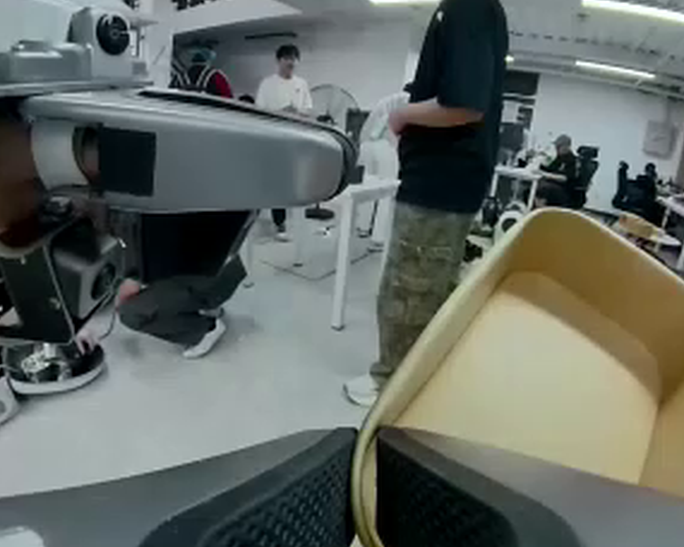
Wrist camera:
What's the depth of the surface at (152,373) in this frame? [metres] The depth is 1.542 metres.
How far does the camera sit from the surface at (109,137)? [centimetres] The surface at (109,137) sits about 9.8 centimetres away.
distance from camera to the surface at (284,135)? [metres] Approximately 0.108 metres.
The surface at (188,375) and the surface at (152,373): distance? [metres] Roughly 0.167 metres in a straight line.
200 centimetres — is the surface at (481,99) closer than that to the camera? yes
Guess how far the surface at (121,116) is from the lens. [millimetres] Its depth is about 96 millimetres.
